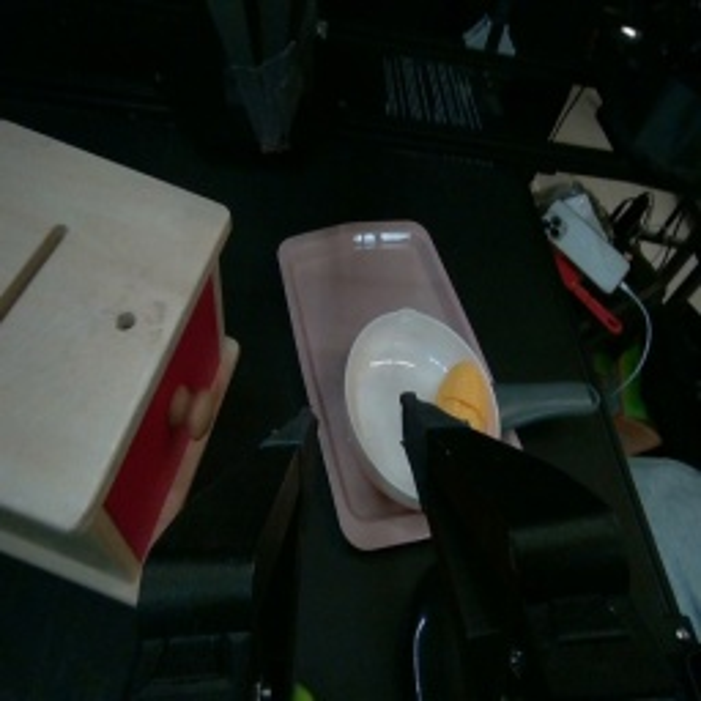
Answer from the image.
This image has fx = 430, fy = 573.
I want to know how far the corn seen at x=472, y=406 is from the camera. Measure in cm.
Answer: Roughly 28.4 cm
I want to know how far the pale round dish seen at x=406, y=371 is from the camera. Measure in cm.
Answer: Roughly 32.0 cm
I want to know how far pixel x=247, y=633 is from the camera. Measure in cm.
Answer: Roughly 6.9 cm
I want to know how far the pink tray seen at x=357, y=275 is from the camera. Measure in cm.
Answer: Roughly 37.2 cm
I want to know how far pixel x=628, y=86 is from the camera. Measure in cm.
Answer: Roughly 62.7 cm
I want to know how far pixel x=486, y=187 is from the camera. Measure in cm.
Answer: Roughly 47.1 cm
